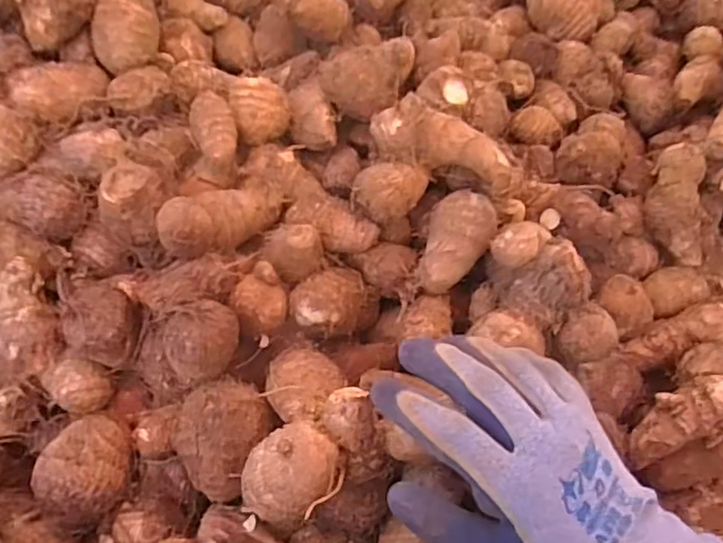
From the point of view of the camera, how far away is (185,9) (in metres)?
0.533

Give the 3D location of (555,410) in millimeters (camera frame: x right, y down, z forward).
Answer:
(91, 65, 283)

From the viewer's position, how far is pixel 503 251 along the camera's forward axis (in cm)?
37.9

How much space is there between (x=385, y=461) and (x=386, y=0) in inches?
15.85

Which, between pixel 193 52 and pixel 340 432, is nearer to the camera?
pixel 340 432

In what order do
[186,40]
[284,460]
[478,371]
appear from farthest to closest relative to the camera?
[186,40] → [284,460] → [478,371]

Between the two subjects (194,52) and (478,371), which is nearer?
(478,371)

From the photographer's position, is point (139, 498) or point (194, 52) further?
point (194, 52)

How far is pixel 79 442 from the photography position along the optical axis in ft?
1.221

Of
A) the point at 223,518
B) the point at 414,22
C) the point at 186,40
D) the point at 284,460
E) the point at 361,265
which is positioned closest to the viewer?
the point at 284,460

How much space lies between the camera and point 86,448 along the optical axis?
370mm

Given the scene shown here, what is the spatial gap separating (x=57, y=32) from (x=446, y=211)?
0.293 m

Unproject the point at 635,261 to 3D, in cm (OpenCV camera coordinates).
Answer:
(23.6, -0.9, 52.2)

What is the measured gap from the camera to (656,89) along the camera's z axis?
0.564m

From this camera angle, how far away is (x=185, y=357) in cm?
35.9

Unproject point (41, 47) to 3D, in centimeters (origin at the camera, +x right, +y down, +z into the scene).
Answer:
(-22.1, -15.4, 44.3)

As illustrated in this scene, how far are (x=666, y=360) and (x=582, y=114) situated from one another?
0.776 feet

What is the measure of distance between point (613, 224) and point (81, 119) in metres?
0.414

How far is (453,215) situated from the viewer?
41.8cm

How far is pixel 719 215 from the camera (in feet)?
1.792

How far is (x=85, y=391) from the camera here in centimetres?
38.1

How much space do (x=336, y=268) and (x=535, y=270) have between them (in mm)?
139

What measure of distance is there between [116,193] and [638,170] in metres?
0.428
